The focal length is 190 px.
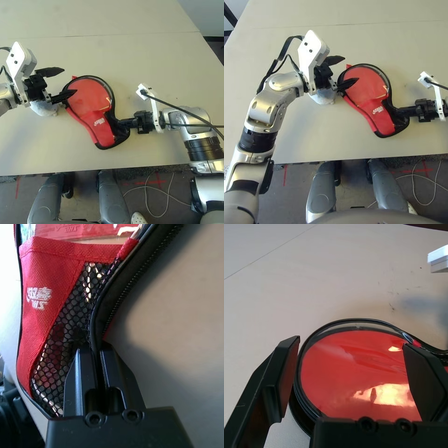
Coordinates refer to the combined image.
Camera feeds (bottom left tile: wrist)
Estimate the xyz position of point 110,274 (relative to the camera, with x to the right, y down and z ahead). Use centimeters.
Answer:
(-0.1, -3.5, 10.7)

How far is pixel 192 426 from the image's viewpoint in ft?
0.35

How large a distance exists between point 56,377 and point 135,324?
0.215 feet

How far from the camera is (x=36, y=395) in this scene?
0.443ft

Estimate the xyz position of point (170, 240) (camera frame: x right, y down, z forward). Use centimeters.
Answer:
(3.2, -5.4, 10.7)

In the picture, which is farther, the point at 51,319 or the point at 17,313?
the point at 17,313

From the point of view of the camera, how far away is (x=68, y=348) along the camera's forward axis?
0.13 metres

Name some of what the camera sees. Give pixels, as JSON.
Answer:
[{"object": "black mesh pocket", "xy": [64, 331]}]

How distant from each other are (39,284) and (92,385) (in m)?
0.08

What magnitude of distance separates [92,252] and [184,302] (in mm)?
62

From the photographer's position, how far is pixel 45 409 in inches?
5.32

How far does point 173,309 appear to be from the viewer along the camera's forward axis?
110 millimetres

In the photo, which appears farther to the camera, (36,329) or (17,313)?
(17,313)

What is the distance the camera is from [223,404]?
0.322 ft

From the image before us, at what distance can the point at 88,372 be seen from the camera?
9.4cm

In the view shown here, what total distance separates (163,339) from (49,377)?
81 mm

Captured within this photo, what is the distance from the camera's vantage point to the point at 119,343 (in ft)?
0.43
